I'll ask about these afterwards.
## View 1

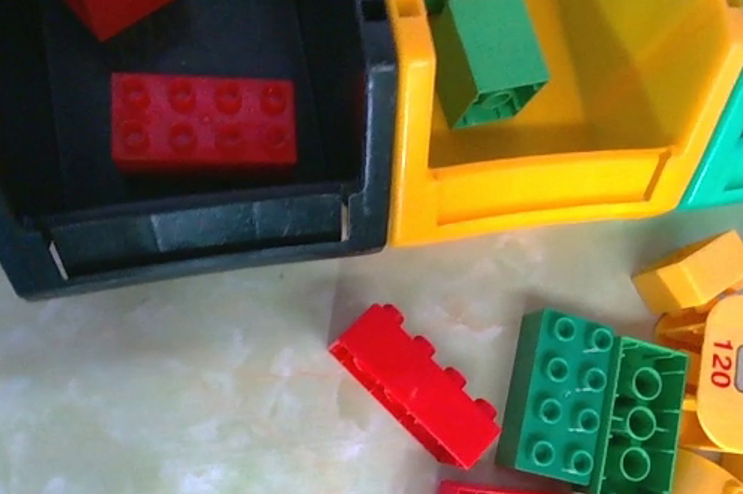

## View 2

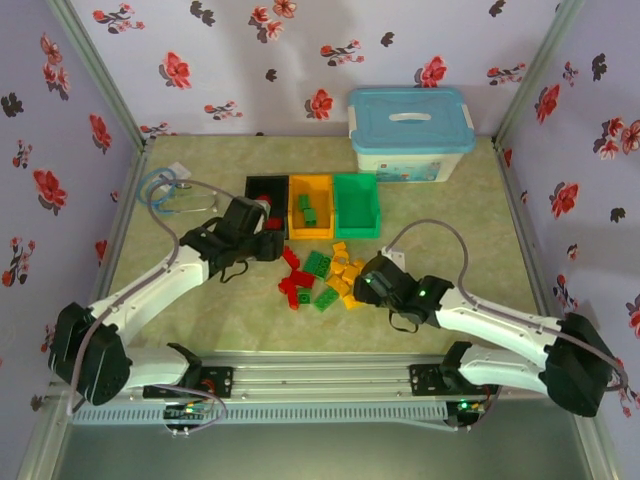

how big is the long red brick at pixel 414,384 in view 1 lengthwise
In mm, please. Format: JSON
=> {"answer_mm": 64}
